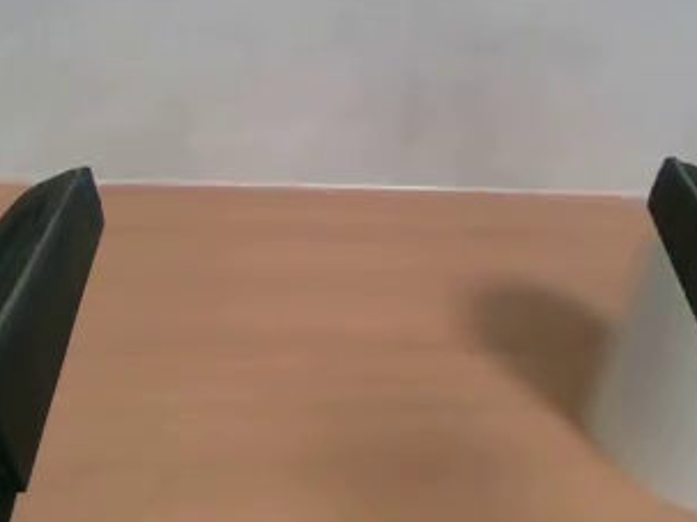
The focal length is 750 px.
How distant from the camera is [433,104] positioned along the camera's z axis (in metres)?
0.97

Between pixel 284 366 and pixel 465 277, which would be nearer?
pixel 284 366

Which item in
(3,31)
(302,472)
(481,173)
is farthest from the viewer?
(481,173)

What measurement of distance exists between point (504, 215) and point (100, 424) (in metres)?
0.61

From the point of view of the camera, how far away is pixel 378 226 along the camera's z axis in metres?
0.92

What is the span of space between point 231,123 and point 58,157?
21.2cm

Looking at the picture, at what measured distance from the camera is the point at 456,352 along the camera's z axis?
0.70 m

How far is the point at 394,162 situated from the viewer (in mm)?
1006

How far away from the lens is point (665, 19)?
0.97 meters

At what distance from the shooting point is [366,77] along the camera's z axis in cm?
93.0

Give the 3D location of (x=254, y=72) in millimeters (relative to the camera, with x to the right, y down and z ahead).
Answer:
(-117, -230, 898)

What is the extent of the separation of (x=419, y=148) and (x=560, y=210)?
21.4 centimetres

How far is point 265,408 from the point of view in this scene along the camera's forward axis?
0.60 metres

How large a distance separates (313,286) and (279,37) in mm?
316

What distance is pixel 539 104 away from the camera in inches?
39.41

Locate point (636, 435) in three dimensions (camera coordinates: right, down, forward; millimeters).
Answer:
(213, 130, 570)

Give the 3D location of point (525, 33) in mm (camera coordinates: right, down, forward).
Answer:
(223, -290, 942)

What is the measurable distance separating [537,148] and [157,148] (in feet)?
1.68

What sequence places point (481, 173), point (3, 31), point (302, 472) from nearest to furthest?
point (302, 472) → point (3, 31) → point (481, 173)

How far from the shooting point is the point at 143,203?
892 mm

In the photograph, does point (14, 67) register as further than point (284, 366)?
Yes

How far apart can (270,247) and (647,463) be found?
0.44m

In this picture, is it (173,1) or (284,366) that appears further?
(173,1)
